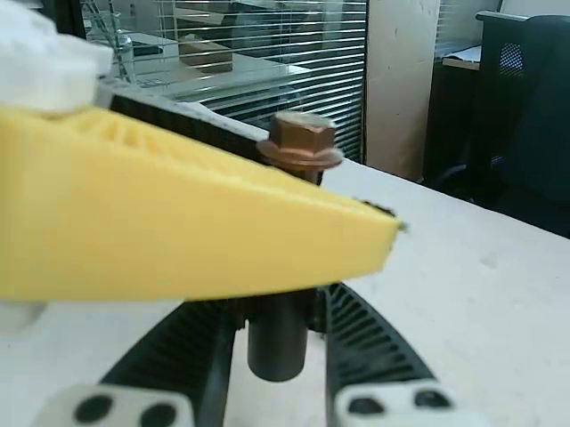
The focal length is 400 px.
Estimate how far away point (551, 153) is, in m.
0.603
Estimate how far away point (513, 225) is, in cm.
41.1
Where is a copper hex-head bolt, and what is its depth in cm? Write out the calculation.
Location: (299, 146)
Opposite edges: (271, 127), (340, 160)
Apparent size = sqrt((340 - 271)^2 + (160 - 127)^2) = 76 px
Actual size: about 2.0 cm
Depth = focal length * actual size / apparent size = 400 * 2.0 / 76 = 10.5 cm
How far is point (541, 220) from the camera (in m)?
0.644
